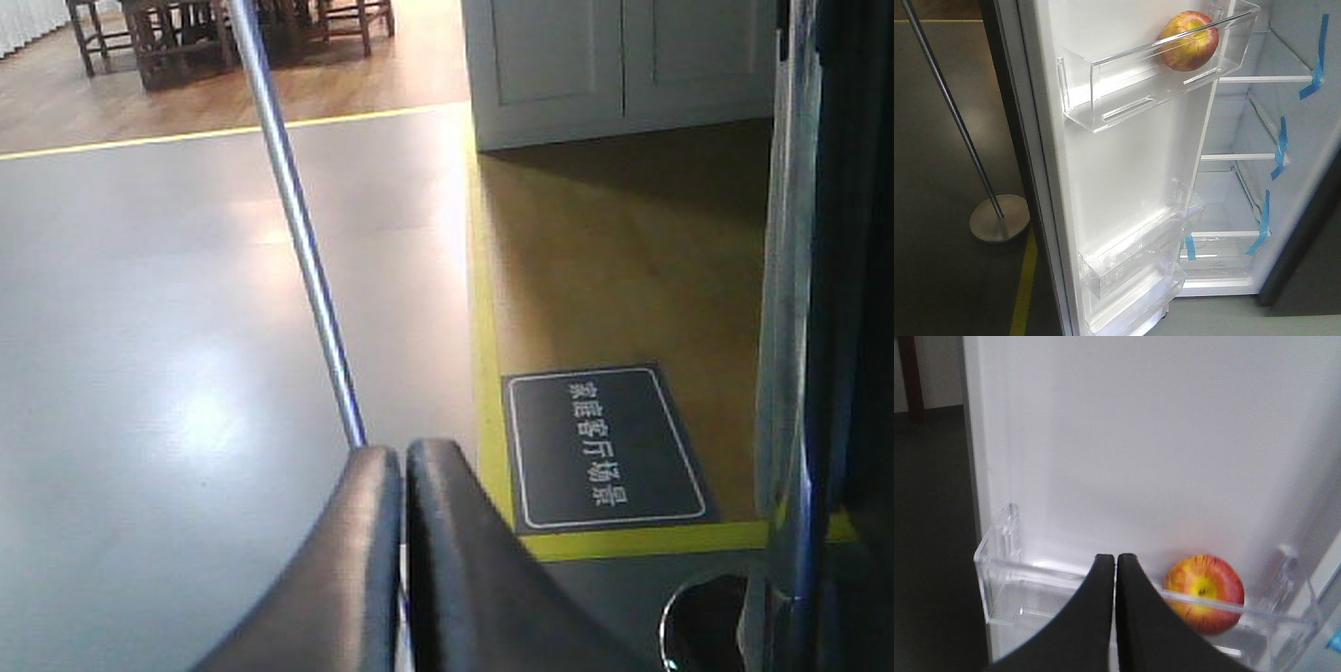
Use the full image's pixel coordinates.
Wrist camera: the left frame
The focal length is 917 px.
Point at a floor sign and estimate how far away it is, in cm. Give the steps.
Pixel: (602, 446)
Opposite edges: (510, 456), (684, 441)
Size in pixels = √((684 - 510)² + (456 - 441)²) = 175 px
Physical size ≈ 28.9 cm
Distance = focal length × physical size / size in pixels = 917 × 28.9 / 175 = 151.4 cm
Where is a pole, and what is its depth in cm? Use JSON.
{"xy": [292, 201], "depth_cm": 95.3}
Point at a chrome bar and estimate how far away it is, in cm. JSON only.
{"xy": [799, 333], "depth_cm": 92.6}
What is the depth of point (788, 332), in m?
0.94
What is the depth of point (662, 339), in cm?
182.8
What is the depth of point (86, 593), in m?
1.44
